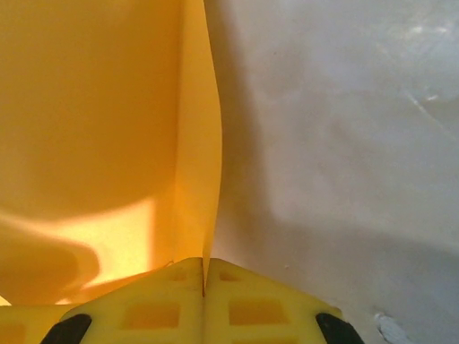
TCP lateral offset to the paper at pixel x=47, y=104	left by 46 millimetres
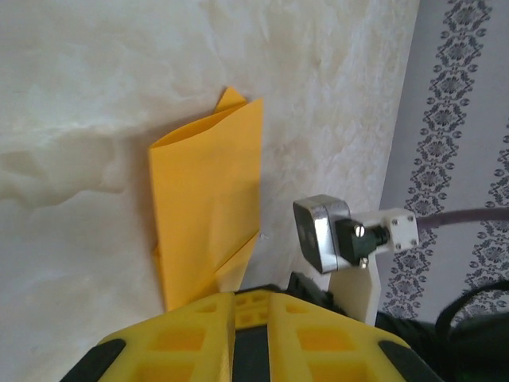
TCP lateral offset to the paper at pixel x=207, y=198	left by 25 millimetres
